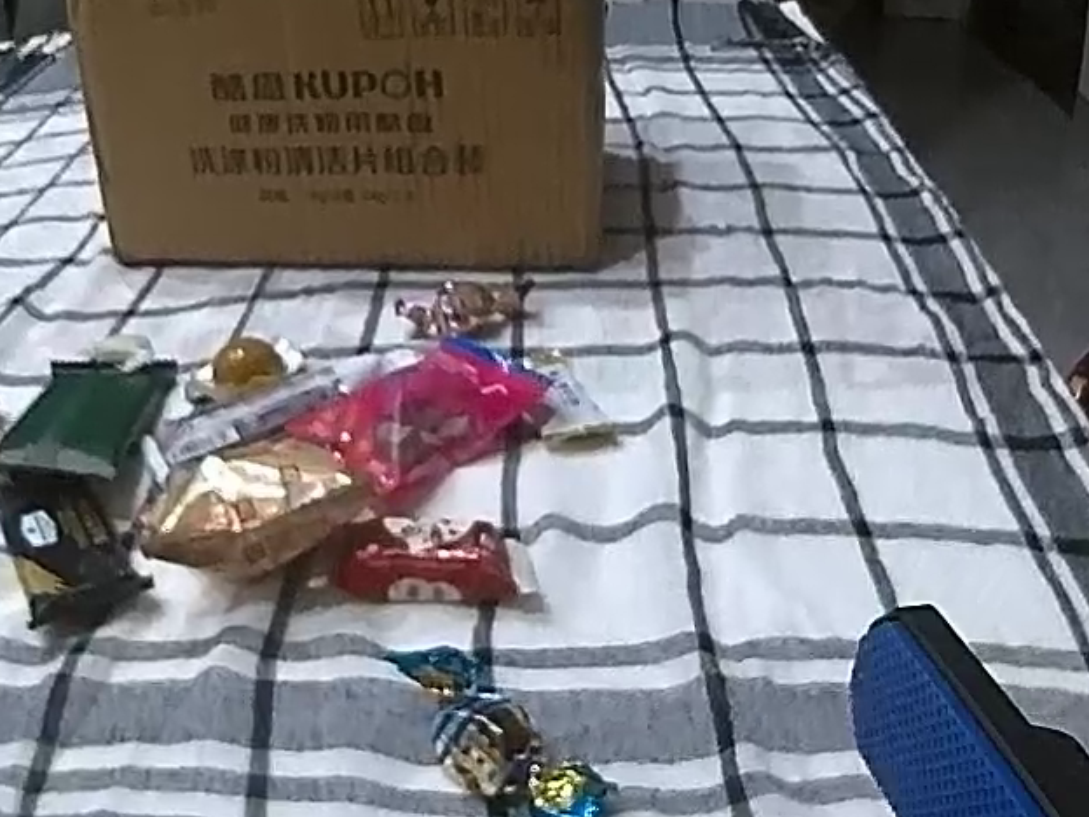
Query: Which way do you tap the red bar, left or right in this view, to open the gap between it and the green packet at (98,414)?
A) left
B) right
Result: B) right
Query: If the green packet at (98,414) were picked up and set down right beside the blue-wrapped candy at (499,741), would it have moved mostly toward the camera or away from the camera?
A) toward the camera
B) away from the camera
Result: A) toward the camera
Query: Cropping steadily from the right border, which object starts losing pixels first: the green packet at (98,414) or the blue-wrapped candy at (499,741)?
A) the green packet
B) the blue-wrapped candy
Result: B) the blue-wrapped candy
